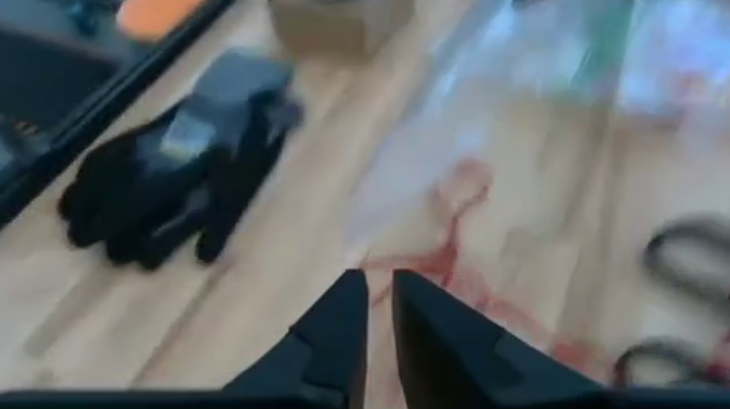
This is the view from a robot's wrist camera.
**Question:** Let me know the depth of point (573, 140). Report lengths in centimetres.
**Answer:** about 38.9 cm

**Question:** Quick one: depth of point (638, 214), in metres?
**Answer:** about 0.344 m

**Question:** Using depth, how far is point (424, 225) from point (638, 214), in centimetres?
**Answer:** about 14.3 cm

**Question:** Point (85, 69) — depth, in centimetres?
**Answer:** about 191.2 cm

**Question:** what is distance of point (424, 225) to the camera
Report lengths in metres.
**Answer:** about 0.353 m

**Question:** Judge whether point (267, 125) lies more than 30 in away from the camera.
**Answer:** nope

